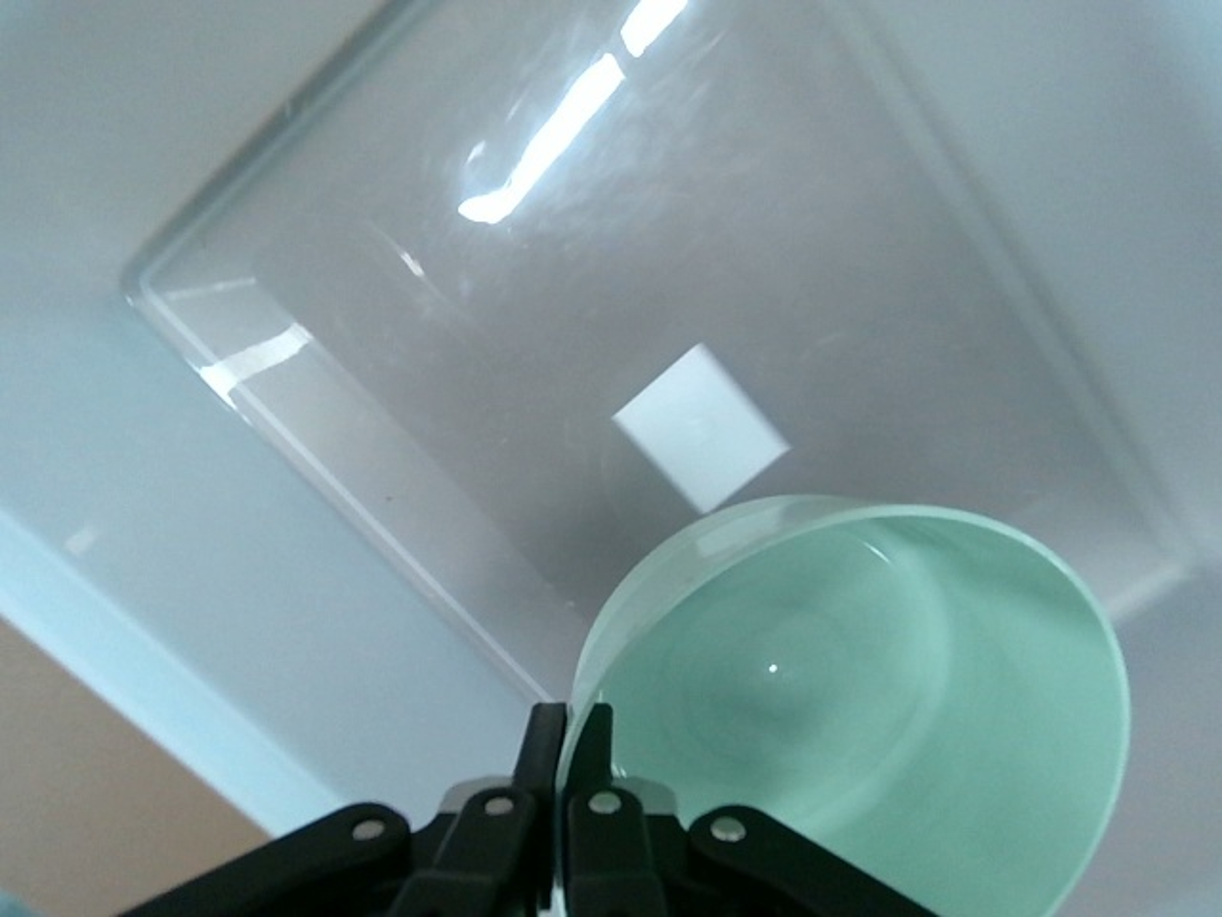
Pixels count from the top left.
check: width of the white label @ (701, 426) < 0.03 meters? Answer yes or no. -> no
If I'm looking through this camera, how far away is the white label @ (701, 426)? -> 0.237 meters
